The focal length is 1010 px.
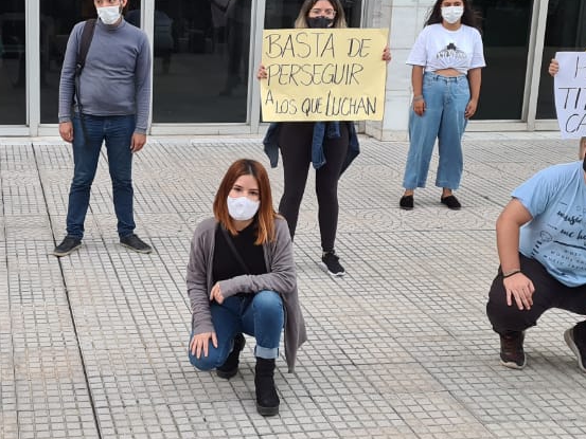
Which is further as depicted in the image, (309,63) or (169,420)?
(309,63)

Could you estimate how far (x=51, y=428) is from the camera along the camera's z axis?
4.28 metres

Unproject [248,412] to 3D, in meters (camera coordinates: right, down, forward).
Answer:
(-0.21, 0.87, 4.60)

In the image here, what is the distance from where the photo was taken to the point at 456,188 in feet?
28.9

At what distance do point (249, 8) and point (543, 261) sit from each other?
6.22 meters

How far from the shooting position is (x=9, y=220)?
733cm

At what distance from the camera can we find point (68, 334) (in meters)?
5.31

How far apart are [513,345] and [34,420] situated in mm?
2459

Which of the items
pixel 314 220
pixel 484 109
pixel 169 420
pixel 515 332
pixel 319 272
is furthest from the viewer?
pixel 484 109

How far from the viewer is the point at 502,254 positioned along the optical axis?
515cm

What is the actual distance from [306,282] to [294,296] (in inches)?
68.4

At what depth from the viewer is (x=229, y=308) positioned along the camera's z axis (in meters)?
4.68

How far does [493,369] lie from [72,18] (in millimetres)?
6479

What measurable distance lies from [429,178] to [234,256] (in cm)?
504

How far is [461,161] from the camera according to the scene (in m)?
8.35

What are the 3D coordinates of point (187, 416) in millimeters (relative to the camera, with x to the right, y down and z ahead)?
(-477, 883, 4513)

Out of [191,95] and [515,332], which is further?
[191,95]

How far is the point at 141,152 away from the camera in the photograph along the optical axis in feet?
33.1

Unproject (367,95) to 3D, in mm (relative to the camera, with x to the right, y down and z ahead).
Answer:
(487, -837, 6908)

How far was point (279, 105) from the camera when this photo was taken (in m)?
6.52

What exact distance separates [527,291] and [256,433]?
155 cm

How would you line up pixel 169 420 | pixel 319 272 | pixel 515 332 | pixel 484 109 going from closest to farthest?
pixel 169 420
pixel 515 332
pixel 319 272
pixel 484 109

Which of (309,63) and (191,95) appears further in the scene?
(191,95)
